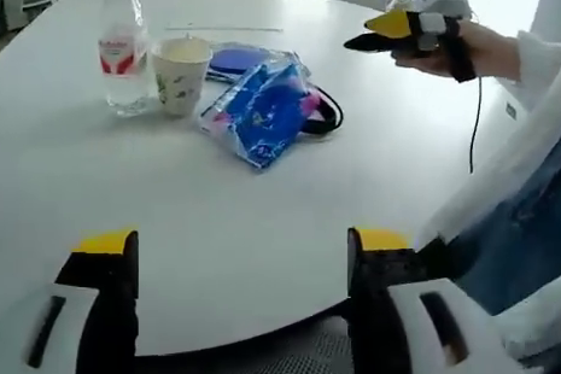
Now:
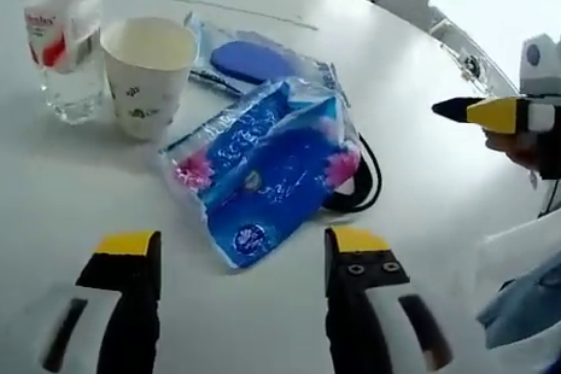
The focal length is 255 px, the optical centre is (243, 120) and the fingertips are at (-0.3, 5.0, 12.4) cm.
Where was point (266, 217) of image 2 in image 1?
[270, 139]
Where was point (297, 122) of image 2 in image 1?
[274, 82]
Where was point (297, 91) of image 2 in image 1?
[271, 67]
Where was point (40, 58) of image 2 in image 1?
[114, 69]
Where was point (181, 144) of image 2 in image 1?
[209, 110]
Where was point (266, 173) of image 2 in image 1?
[263, 112]
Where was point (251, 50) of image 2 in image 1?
[235, 53]
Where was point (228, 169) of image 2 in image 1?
[242, 115]
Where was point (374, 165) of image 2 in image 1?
[333, 103]
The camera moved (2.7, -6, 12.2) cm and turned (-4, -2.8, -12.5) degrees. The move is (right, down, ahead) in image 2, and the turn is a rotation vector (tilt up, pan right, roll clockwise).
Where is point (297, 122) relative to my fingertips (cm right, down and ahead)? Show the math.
In image 1: (274, 82)
Lens distortion: small
Without the rotation = (274, 82) rotated by (4, 2.8, 12.5) degrees = (297, 73)
Disparity in y = 73 - 122 = -49 px
Pixels from centre = 73 - 120 = -47 px
Depth = (focal length * move down - pixels from centre * move ahead) / disparity = (255 * (-6) - (-47) * 12.2) / (-49) = (-1530 - (-573.4)) / (-49) = -956.6 / (-49) = 19.5 cm
Right of the camera = (x - centre x) * depth / focal length = (297 - 243) * 19.5 / 255 = 4.1 cm
Down from the camera = (y - centre y) * depth / focal length = (122 - 120) * 19.5 / 255 = 0.2 cm
From the fingertips = (right, down, depth) - fingertips = (4.1, 0.2, 19.5) - (-0.3, 5.0, 12.4) = (4.4, -4.8, 7.1) cm
Between the fingers? no
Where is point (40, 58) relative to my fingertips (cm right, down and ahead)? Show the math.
In image 1: (114, 69)
Lens distortion: too large to triangulate
Estimated depth ≈ 13.0 cm
Right of the camera ≈ -14.0 cm
Down from the camera ≈ -4.3 cm
From the fingertips = (right, down, depth) - fingertips = (-14.0, -4.3, 13.0) - (-0.3, 5.0, 12.4) = (-13.7, -9.3, 0.6) cm
Between the fingers? no
